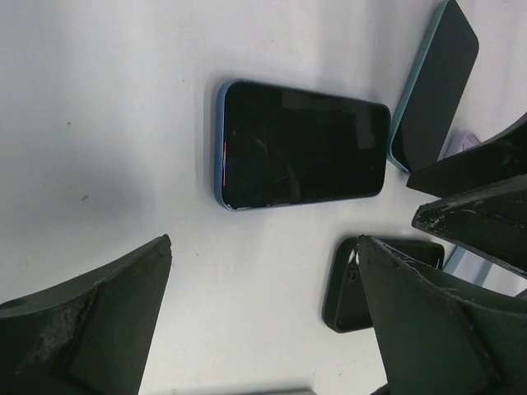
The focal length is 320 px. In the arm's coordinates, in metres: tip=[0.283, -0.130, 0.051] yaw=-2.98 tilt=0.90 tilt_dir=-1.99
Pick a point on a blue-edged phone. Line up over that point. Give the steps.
Blue-edged phone: at (293, 146)
Going straight down, the gripper lands at: (220, 220)
Gap right in the image ≈ 0.046 m
Gap up in the image ≈ 0.042 m
Image right, in the arm's axes = (cos(yaw), sin(yaw)) = (cos(-2.98), sin(-2.98)) = (-0.987, -0.161)
Image up, in the arm's axes = (-sin(yaw), cos(yaw)) = (0.161, -0.987)
Move = gap right · image right + gap up · image up = 0.046 · (-0.987, -0.161) + 0.042 · (0.161, -0.987) = (-0.039, -0.049) m
New position = tip + move = (0.283, -0.130) + (-0.039, -0.049) = (0.244, -0.179) m
Length of the move = √((-0.039)² + (-0.049)²) = 0.063 m
Lined up before the move (within 0.02 m)? 0.063 ≥ 0.02, so no
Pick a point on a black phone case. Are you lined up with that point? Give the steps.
Black phone case: at (347, 313)
Going straight down, the gripper lands at: (220, 220)
Gap right in the image ≈ 0.110 m
Gap up in the image ≈ -0.092 m
Image right, in the arm's axes = (cos(yaw), sin(yaw)) = (cos(-2.98), sin(-2.98)) = (-0.987, -0.161)
Image up, in the arm's axes = (-sin(yaw), cos(yaw)) = (0.161, -0.987)
Move = gap right · image right + gap up · image up = 0.110 · (-0.987, -0.161) + (-0.092) · (0.161, -0.987) = (-0.123, 0.073) m
New position = tip + move = (0.283, -0.130) + (-0.123, 0.073) = (0.160, -0.057) m
Length of the move = √((-0.123)² + 0.073²) = 0.143 m
Lined up (within 0.02 m)? 0.143 ≥ 0.02, so no
